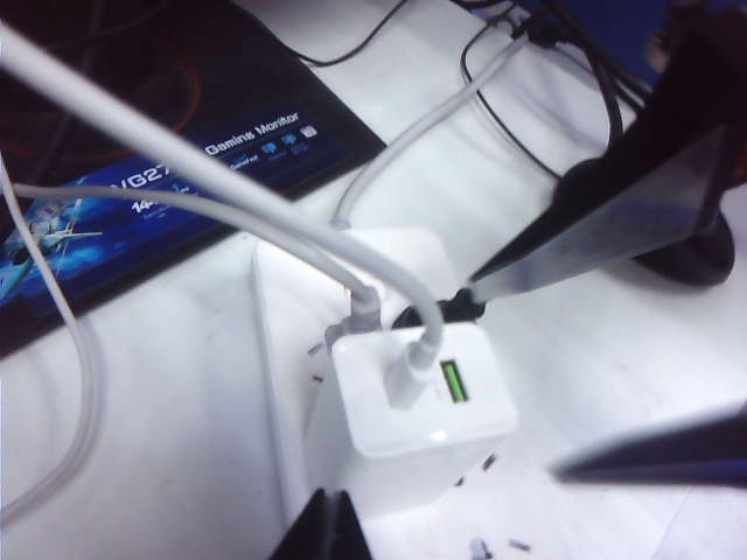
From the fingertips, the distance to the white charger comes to 1in.
